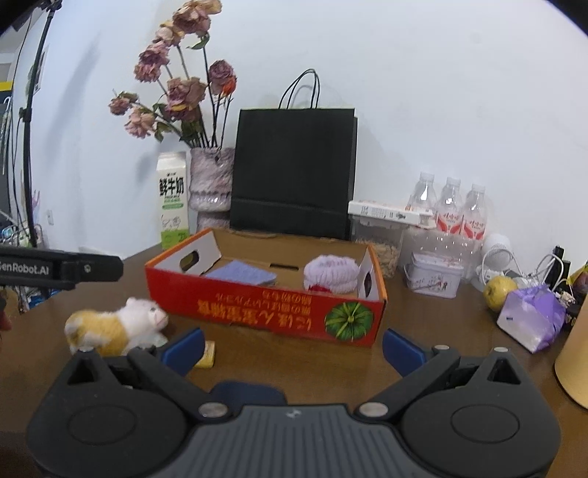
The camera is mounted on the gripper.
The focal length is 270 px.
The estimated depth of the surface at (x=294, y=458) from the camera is 4.2 cm.
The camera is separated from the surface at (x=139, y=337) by 25.1 cm.
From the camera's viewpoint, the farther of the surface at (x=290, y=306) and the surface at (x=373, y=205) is the surface at (x=373, y=205).
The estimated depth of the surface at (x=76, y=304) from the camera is 35.5 cm.
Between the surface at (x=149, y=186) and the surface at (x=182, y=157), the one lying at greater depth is the surface at (x=149, y=186).
